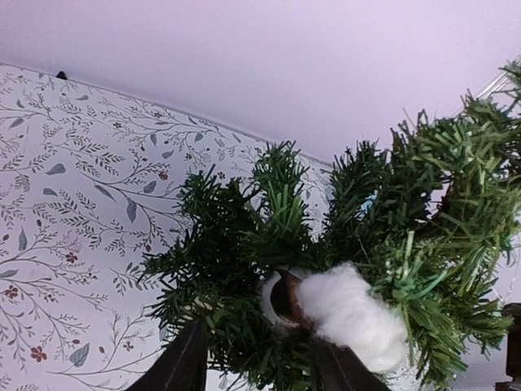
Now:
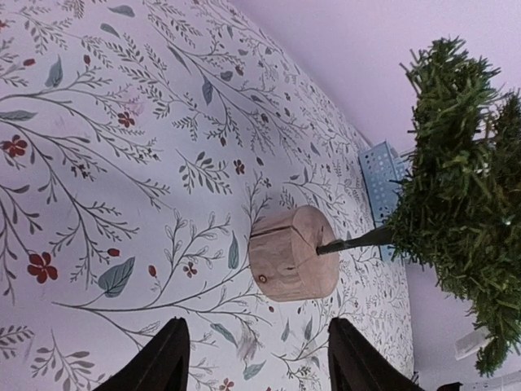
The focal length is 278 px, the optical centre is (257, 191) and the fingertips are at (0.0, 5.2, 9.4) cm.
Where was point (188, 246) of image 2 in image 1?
[125, 331]
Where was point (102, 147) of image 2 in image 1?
[60, 281]
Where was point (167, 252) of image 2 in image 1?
[110, 337]
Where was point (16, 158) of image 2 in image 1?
[14, 298]
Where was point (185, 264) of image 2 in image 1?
[124, 343]
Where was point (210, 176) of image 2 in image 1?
[138, 279]
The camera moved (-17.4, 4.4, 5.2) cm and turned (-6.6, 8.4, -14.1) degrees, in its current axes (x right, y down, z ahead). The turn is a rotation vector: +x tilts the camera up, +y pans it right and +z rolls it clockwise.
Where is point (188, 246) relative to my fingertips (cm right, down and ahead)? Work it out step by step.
Match in image 1: (125, 331)
Lens distortion: too large to triangulate
Estimated depth ≈ 21.0 cm
Right of the camera ≈ -5.4 cm
Down from the camera ≈ 4.3 cm
Offset = (right, down, depth) - fingertips = (-5.4, 4.3, 21.0) - (0.0, 5.2, 9.4) = (-5.4, -0.9, 11.6) cm
Between the fingers? no
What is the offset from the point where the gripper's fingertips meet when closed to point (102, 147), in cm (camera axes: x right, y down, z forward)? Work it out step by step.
Match in image 1: (60, 281)
Lens distortion: too large to triangulate
Estimated depth ≈ 17.6 cm
Right of the camera ≈ -11.1 cm
Down from the camera ≈ -3.1 cm
Offset = (right, down, depth) - fingertips = (-11.1, -3.1, 17.6) - (0.0, 5.2, 9.4) = (-11.1, -8.3, 8.2) cm
Between the fingers? no
